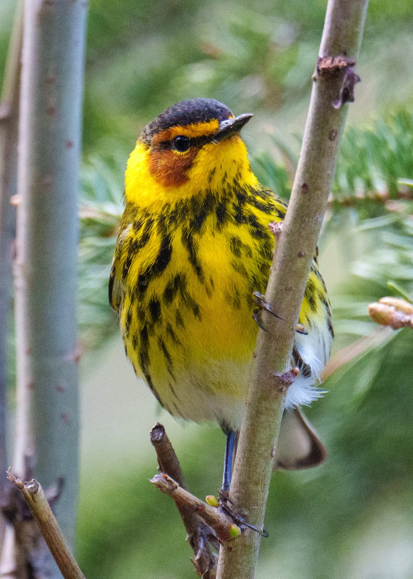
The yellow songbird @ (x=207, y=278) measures 0.053 metres across.
